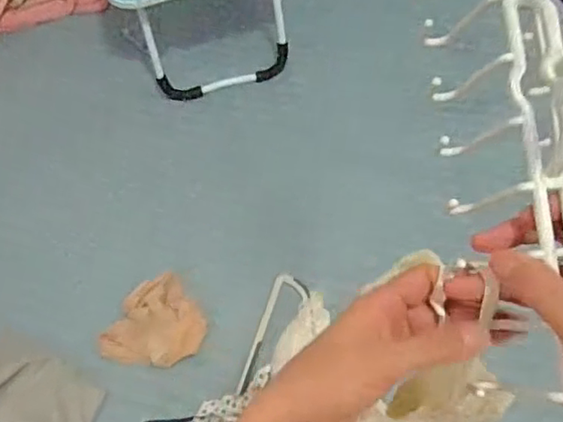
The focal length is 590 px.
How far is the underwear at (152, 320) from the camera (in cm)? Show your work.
Edge pixels: (101, 333), (206, 333)
True size ≈ 17.5 cm
Apparent size = 206 - 101 = 105 px
Distance from the camera = focal length × true size / apparent size = 590 × 17.5 / 105 = 98.3 cm
